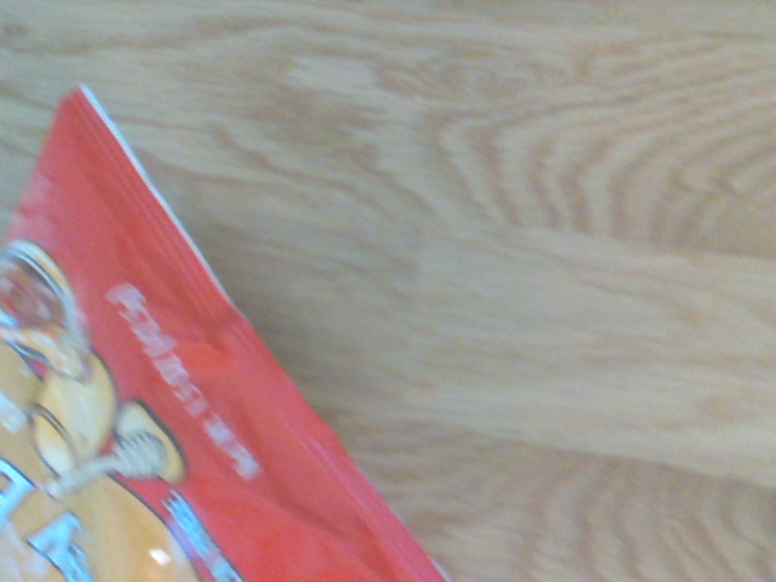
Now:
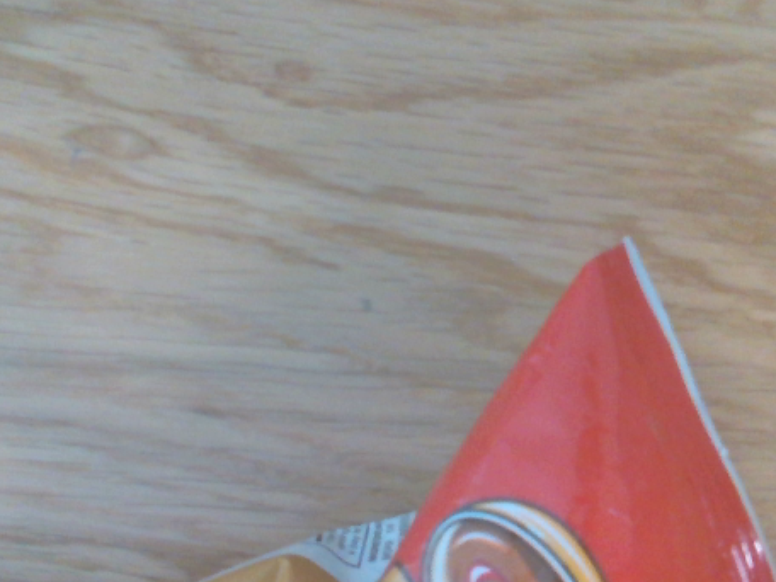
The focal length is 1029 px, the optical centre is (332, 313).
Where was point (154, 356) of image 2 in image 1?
out of view
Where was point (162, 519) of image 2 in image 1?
out of view
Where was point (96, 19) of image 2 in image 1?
out of view
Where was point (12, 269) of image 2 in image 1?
out of view
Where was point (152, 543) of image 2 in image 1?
out of view
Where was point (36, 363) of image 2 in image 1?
out of view
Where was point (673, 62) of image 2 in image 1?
[246, 25]
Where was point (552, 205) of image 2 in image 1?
[172, 117]
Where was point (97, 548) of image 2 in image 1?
out of view
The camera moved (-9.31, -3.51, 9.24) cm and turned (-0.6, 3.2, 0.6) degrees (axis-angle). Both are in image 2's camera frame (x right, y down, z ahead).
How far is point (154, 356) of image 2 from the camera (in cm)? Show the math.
In image 1: out of view, so can't triangulate
Estimated depth ≈ 17.9 cm
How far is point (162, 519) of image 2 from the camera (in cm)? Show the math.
In image 1: out of view, so can't triangulate
Estimated depth ≈ 17.8 cm
